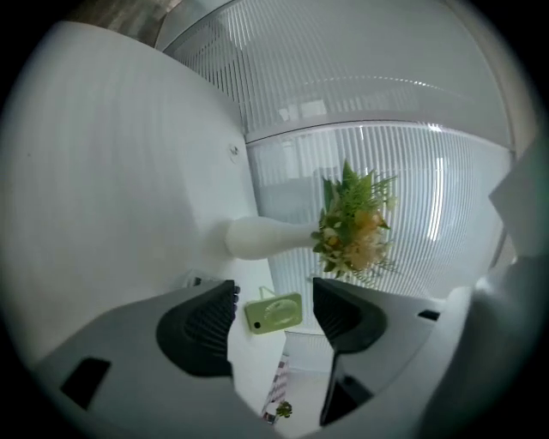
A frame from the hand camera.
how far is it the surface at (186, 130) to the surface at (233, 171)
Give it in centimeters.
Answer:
17.2 centimeters.
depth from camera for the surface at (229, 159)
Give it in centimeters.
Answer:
34.3 centimeters.
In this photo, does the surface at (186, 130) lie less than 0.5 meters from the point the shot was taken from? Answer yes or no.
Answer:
Yes.
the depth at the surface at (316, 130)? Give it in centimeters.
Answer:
33.1 centimeters.
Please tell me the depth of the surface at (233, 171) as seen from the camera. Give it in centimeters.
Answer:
36.2 centimeters.
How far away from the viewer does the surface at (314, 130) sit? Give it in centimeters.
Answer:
33.2 centimeters.
